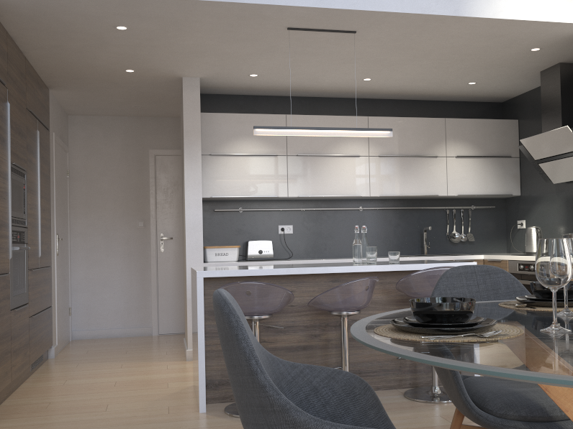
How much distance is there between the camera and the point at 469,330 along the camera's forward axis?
56.2 inches

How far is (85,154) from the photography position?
285 inches

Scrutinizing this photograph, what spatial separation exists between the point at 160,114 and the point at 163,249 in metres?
1.53

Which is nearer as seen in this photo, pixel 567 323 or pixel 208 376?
pixel 567 323

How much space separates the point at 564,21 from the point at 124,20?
301cm

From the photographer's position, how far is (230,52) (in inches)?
197

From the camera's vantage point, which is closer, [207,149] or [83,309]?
[207,149]

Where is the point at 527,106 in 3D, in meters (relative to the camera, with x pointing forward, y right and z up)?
(6.45, 2.46, 1.10)

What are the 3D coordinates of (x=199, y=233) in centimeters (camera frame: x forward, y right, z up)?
(565, -77, -17)

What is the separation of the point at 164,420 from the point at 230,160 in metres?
2.90

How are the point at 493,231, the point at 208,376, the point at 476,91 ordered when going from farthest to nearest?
the point at 493,231
the point at 476,91
the point at 208,376

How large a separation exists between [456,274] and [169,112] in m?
5.23

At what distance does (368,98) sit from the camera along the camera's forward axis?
665cm

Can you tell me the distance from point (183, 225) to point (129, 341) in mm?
1650

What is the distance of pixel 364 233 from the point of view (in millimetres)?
4452

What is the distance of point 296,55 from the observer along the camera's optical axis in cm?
511

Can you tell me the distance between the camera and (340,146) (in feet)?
20.4

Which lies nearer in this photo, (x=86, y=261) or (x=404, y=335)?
(x=404, y=335)

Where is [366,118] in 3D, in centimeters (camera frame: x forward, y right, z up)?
(629, 79, 94)

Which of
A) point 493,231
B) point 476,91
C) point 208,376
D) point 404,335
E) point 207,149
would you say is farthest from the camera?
point 493,231

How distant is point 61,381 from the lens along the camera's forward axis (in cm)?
485

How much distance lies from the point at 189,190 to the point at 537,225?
3428 millimetres

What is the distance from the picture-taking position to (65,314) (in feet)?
22.0
